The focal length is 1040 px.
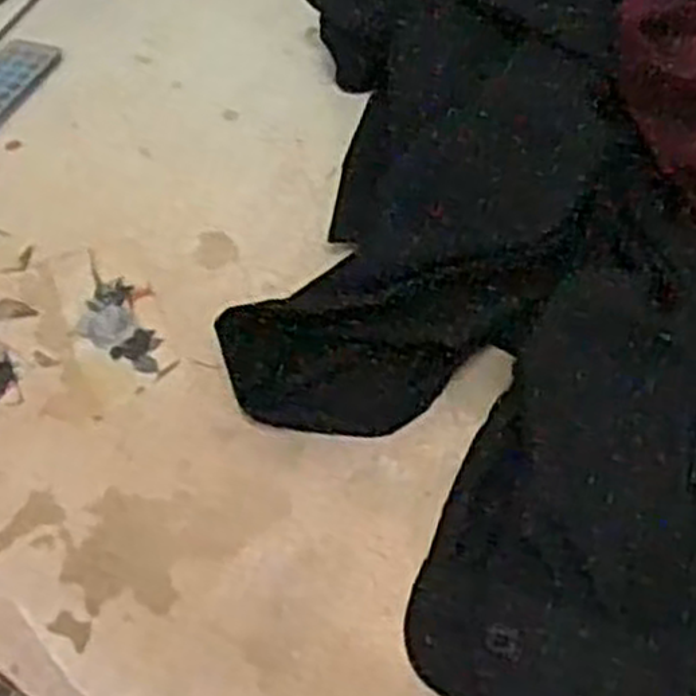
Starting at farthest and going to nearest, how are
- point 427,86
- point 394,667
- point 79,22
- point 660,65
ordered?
point 79,22, point 427,86, point 660,65, point 394,667

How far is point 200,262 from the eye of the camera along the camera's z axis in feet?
1.71

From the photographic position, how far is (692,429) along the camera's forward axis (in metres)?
0.41

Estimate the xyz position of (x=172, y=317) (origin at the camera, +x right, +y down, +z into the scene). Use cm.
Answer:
(-8.4, -1.5, 49.7)

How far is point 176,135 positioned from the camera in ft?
1.91

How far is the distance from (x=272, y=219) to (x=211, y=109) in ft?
0.34

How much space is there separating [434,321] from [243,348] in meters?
0.09

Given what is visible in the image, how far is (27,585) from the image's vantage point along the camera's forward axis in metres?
0.41

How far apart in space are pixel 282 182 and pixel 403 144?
0.07 m

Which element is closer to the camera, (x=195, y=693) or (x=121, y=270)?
(x=195, y=693)

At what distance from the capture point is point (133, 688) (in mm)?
391

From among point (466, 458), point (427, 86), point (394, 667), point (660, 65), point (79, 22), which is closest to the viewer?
point (394, 667)

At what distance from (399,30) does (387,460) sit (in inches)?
9.77

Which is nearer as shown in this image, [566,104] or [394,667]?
[394,667]

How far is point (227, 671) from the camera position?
1.287ft

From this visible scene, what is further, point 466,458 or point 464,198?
point 464,198

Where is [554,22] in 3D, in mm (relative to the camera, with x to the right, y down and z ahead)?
(103, -162, 506)

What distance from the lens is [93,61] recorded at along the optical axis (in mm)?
626

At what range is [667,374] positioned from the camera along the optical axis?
429mm

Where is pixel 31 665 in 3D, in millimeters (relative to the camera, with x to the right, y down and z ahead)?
(-118, 118, 396)

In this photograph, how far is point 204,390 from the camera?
0.47 m

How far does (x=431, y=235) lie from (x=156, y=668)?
221 mm

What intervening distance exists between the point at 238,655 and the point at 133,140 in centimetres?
30.9
